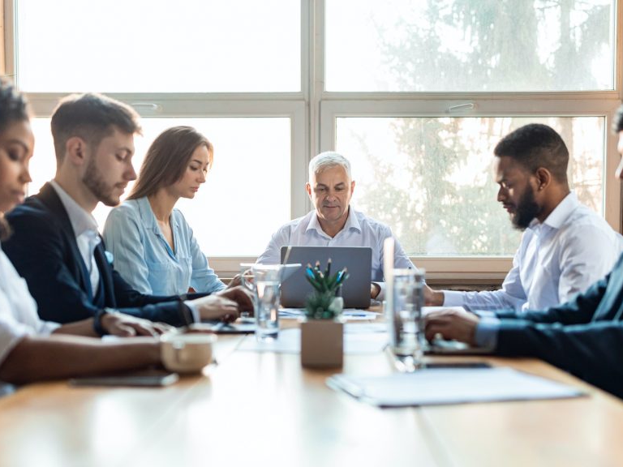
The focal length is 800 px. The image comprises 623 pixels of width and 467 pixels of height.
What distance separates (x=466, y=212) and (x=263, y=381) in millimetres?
2770

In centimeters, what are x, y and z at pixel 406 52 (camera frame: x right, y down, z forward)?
(48, -92, 403)

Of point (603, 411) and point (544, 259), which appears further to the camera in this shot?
point (544, 259)

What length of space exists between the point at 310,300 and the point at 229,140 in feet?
8.51

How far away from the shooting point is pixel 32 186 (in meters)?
4.12

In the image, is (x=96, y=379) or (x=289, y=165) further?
(x=289, y=165)

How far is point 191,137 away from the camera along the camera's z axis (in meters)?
3.45

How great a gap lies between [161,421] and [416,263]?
117 inches

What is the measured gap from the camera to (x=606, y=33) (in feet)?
13.1

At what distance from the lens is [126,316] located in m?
1.85

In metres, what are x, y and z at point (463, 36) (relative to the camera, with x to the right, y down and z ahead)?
(0.77, -1.00, 4.02)

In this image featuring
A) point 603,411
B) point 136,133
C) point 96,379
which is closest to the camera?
point 603,411

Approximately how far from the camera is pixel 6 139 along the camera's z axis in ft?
5.15

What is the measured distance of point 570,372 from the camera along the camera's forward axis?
1.71 metres

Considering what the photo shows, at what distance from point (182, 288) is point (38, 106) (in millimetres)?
1360

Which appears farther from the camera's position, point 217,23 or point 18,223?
point 217,23

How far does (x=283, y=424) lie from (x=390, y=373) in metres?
0.41

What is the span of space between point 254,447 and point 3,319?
59 cm

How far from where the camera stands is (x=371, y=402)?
1200mm

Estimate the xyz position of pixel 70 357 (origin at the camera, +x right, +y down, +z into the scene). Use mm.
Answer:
(-418, 216, 1388)

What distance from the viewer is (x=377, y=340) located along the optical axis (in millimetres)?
1916

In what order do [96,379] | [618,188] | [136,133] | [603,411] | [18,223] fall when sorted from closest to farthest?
[603,411] → [96,379] → [18,223] → [136,133] → [618,188]

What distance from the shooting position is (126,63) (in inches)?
161
